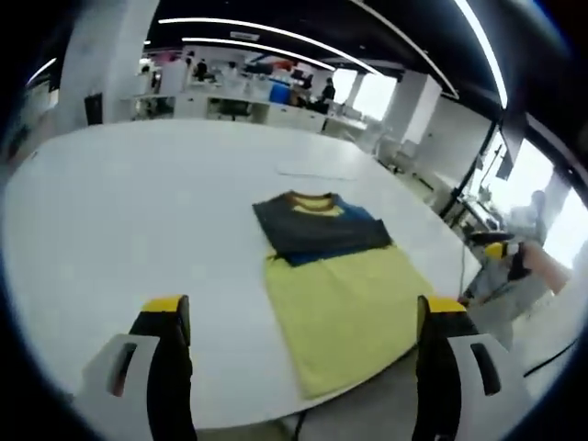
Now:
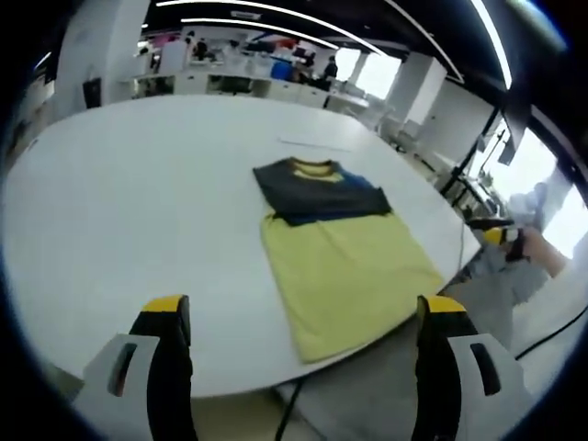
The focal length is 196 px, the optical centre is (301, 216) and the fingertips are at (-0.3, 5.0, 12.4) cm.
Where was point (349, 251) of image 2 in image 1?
[351, 287]
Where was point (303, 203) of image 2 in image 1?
[304, 241]
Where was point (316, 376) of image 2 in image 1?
[318, 411]
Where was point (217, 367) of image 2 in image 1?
[219, 396]
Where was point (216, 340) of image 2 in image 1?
[217, 370]
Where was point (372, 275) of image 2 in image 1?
[373, 310]
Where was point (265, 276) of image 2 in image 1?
[266, 315]
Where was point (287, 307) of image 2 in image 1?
[288, 344]
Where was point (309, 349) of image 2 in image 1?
[311, 384]
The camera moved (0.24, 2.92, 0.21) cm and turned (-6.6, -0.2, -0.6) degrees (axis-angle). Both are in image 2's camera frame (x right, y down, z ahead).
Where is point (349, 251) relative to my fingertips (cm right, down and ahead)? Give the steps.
Same point in image 1: (351, 287)
Lens distortion: too large to triangulate
Depth: about 34.0 cm
Right of the camera: about 8.5 cm
Down from the camera: about 6.3 cm
From the fingertips = (right, down, depth) - fingertips = (8.5, 6.3, 34.0) - (-0.3, 5.0, 12.4) = (8.8, 1.3, 21.6) cm
Would closing now pinch that exact spot? no
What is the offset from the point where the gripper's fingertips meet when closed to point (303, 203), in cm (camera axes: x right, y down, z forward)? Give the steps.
Same point in image 1: (304, 241)
Lens distortion: small
With the camera's turn undone = (304, 241) rotated by (6.6, 0.2, 0.6) degrees = (305, 218)
Parallax in y = 218 - 203 = 15 px
Pixels from centre = 218 - 216 = 2 px
Depth = (focal length * move down - pixels from centre * move ahead) / parallax = (196 * 2.92 - 2 * 0.21) / 15 = (572.32 - 0.42) / 15 = 571.9 / 15 = 38.1 cm
Right of the camera = (x - centre x) * depth / focal length = (303 - 301) * 38.1 / 196 = 0.4 cm
Down from the camera = (y - centre y) * depth / focal length = (203 - 216) * 38.1 / 196 = -2.5 cm
From the fingertips = (right, down, depth) - fingertips = (0.4, -2.5, 38.1) - (-0.3, 5.0, 12.4) = (0.7, -7.5, 25.7) cm
Would closing now pinch that exact spot? no
